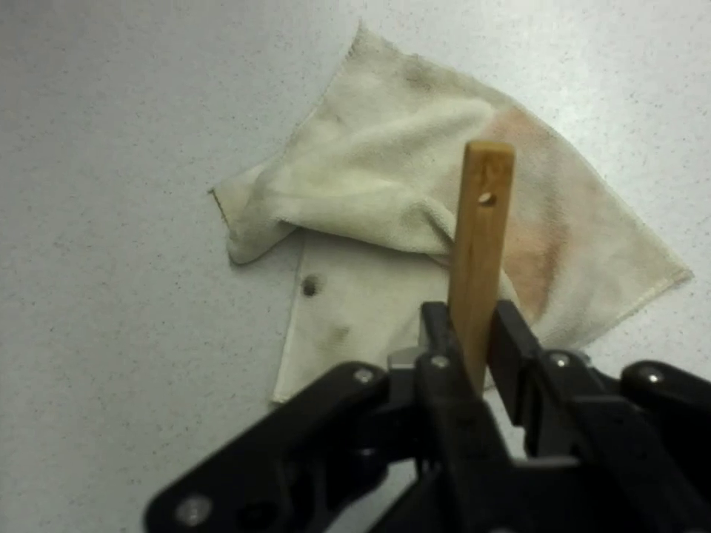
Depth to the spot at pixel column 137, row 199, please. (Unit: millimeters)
428 millimeters.
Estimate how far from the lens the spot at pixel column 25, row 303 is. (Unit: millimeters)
427 millimeters.
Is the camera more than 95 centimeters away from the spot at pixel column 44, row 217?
No.
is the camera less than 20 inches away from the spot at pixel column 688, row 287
Yes.
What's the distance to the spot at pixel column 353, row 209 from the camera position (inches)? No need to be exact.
14 inches.
